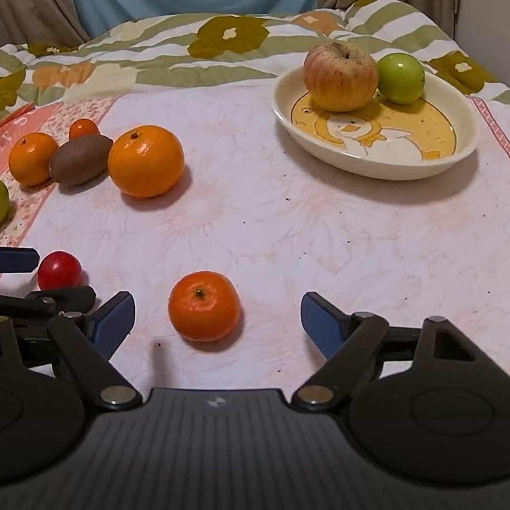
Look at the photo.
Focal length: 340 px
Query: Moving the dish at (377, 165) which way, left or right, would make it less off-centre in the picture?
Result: left
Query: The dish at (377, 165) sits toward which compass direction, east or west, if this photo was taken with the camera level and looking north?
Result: east
